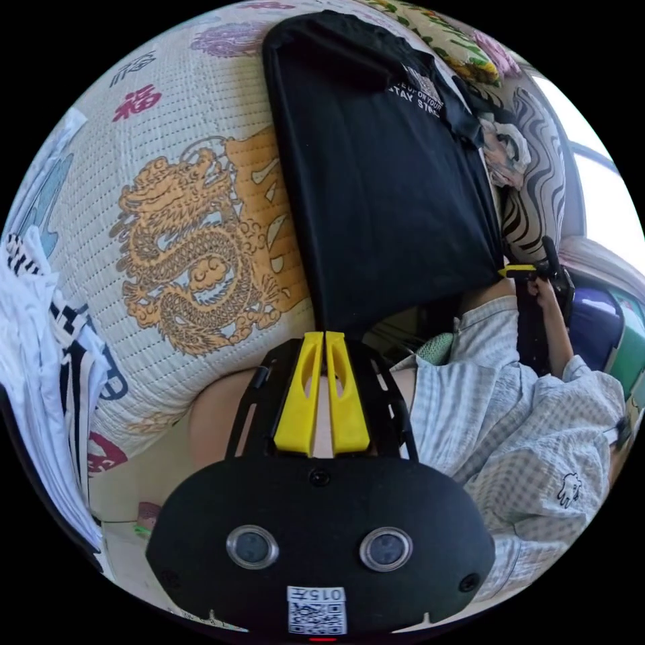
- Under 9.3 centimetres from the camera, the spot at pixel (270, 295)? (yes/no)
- No
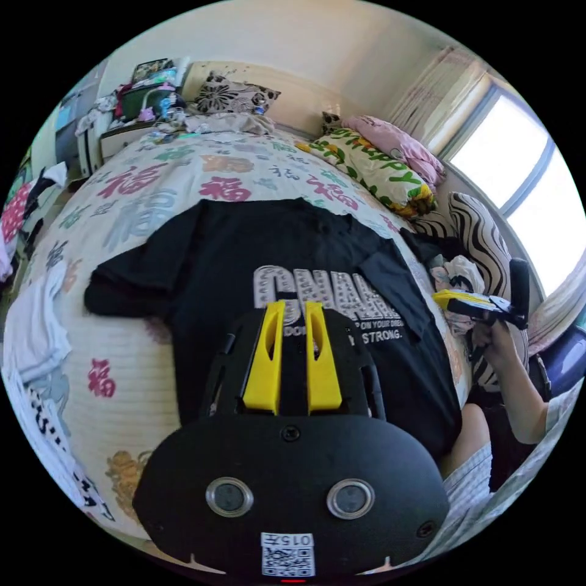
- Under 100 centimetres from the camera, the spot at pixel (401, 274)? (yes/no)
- Yes
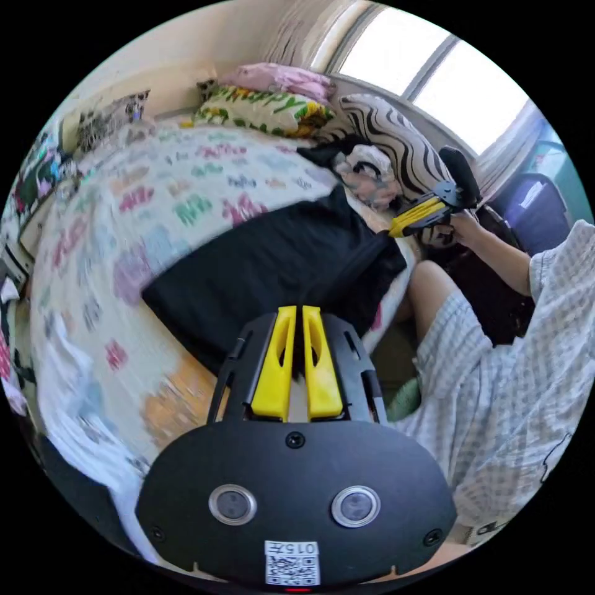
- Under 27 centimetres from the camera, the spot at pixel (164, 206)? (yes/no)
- No
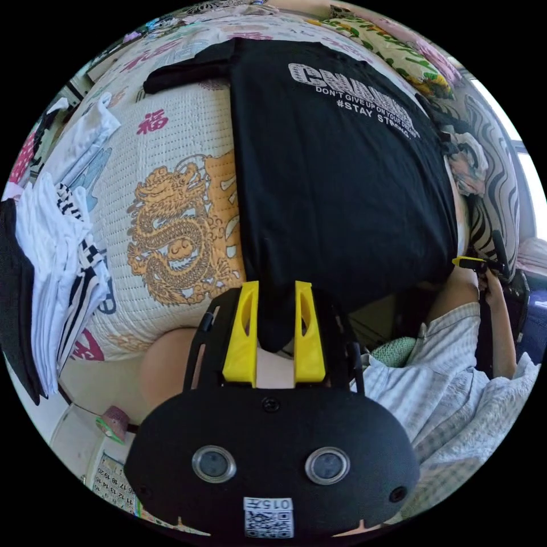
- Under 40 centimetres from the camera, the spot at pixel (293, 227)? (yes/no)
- Yes
